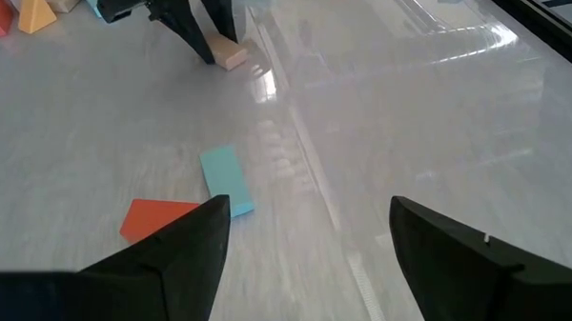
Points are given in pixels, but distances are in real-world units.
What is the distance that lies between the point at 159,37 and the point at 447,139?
355mm

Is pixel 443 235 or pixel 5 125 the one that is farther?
pixel 5 125

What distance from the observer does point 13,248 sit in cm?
23.4

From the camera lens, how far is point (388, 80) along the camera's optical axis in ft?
1.095

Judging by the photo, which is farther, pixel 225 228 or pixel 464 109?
pixel 464 109

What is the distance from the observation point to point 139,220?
22.9 cm

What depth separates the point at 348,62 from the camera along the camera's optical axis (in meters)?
0.353

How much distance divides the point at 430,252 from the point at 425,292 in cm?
1.3

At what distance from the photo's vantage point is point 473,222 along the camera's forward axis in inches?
9.46

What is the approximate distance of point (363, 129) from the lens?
29.6cm

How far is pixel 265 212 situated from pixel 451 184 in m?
0.156

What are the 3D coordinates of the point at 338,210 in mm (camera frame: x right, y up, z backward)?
(42, -39, -248)

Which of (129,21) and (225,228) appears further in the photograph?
(129,21)

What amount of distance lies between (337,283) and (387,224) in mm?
61

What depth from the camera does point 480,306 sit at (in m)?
0.067

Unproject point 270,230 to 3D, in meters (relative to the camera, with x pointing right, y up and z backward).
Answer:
(-0.012, -0.054, -0.240)

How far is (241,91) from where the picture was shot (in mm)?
329

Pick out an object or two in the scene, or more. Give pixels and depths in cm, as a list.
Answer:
- teal flat block [225,179]: 25.0 cm
- red-orange flat block [158,218]: 23.0 cm
